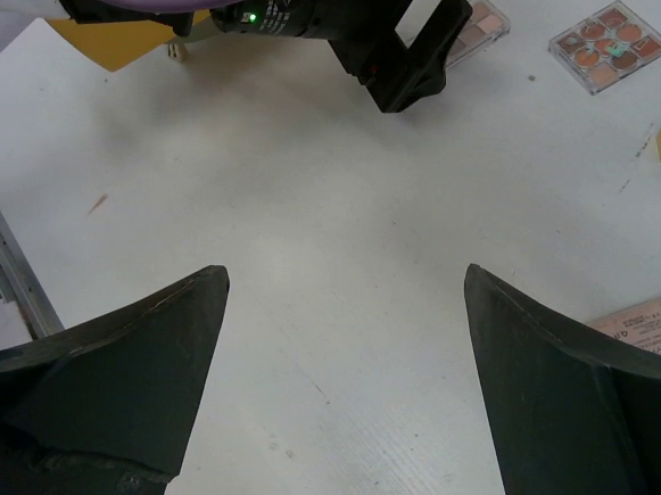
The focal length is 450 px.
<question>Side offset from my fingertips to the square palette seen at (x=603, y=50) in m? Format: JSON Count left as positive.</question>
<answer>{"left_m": -0.212}</answer>
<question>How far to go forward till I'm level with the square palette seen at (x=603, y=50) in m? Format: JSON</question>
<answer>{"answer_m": 0.282}</answer>
